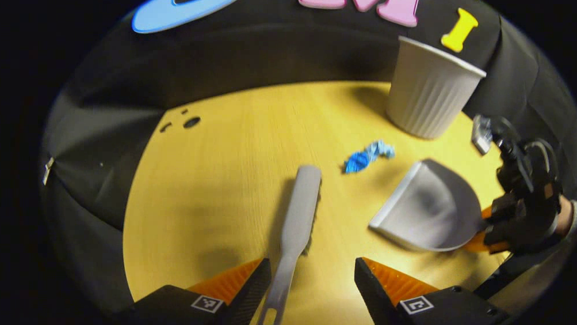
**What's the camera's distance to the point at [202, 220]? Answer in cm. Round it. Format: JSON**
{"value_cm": 27}

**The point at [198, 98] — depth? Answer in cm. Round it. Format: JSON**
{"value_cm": 43}

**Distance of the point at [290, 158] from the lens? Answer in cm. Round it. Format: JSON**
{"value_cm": 33}

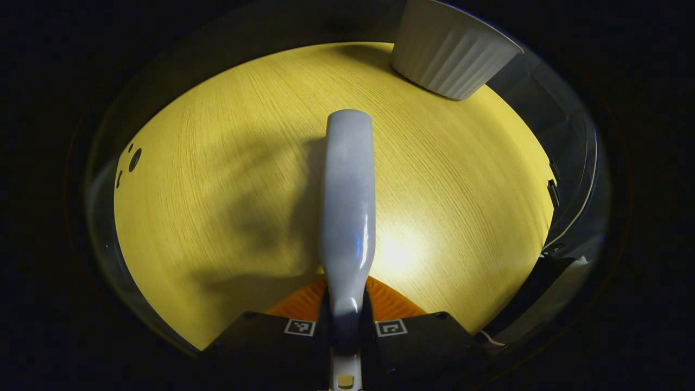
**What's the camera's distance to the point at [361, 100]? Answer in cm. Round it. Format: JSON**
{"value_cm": 17}

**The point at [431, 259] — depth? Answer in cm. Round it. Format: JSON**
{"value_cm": 13}

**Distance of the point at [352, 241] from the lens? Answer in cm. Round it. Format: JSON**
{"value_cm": 10}

